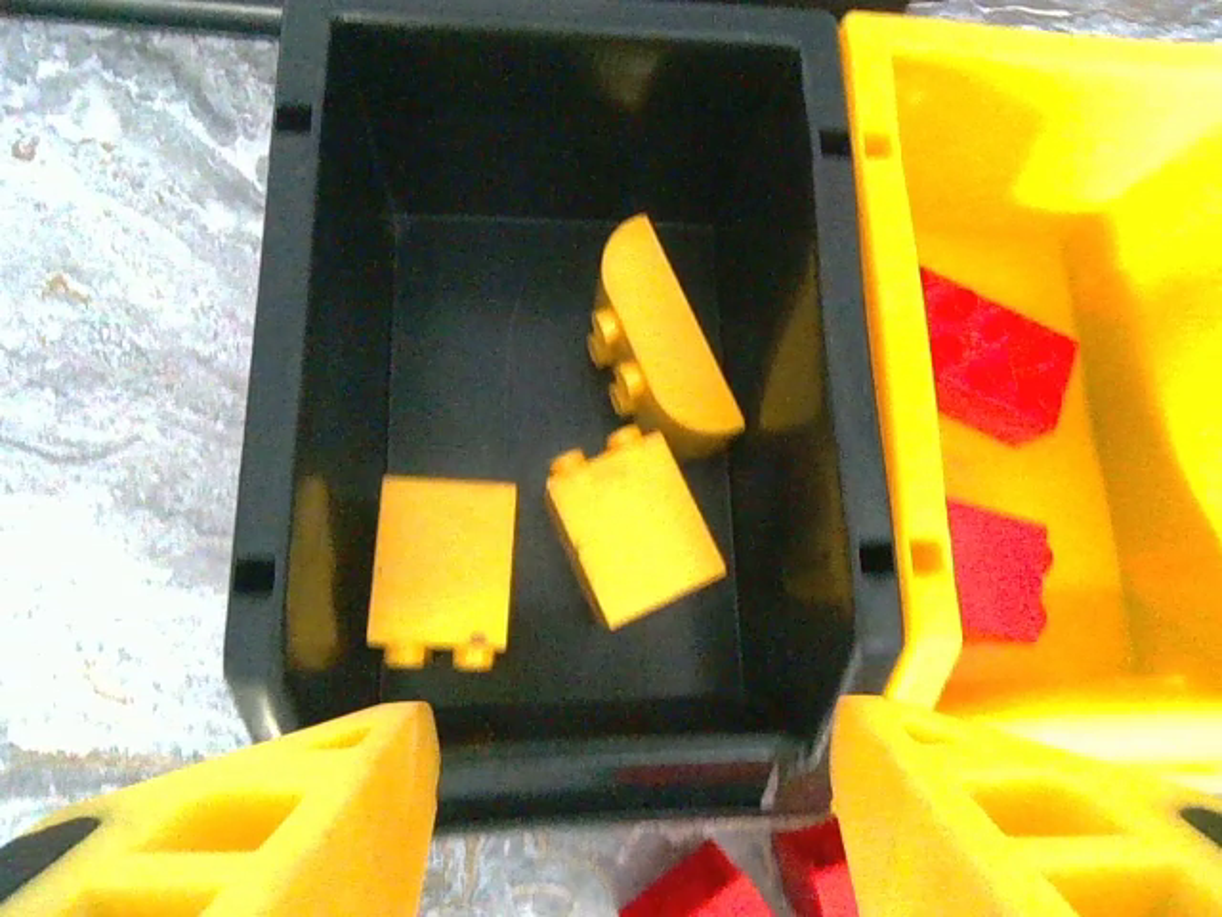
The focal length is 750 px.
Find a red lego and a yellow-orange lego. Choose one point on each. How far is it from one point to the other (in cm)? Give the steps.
Red lego: at (1003, 367), depth ≈ 21.9 cm
Yellow-orange lego: at (631, 524), depth ≈ 18.2 cm
Difference in the image plane ≈ 11.8 cm
Depth difference = 21.9 - 18.2 = 3.7 cm
Straight-line distance = √(difference in the image plane² + depth difference²) = √(11.8² + 3.7²) = 12.4 cm
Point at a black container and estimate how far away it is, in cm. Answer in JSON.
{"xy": [464, 148], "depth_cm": 19.7}
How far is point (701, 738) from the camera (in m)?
0.17
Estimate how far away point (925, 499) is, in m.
0.14
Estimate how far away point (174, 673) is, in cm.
19.4
